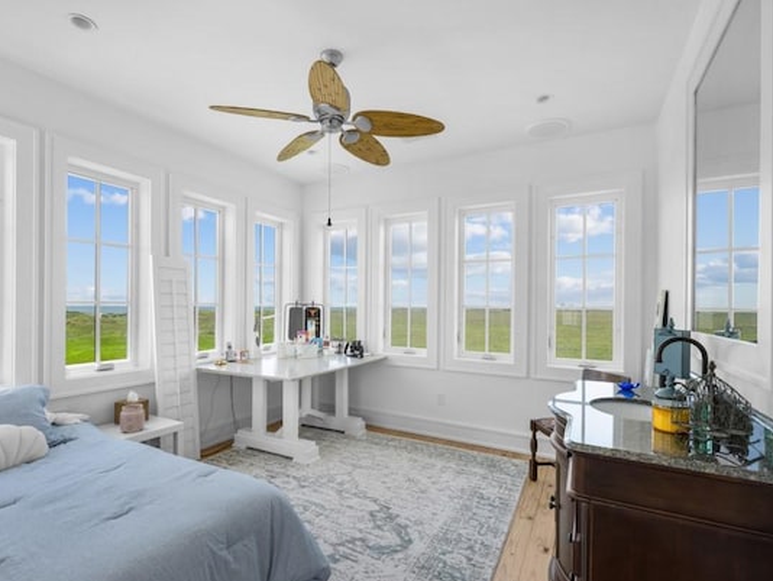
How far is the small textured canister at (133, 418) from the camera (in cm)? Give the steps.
Edge pixels: (132, 403), (132, 433)
Physical size ≈ 20.8 cm
Apparent size = 433 − 403 = 30 px
Focal length ≈ 420 px
Depth = focal length × physical size / apparent size = 420 × 20.8 / 30 = 291.2 cm
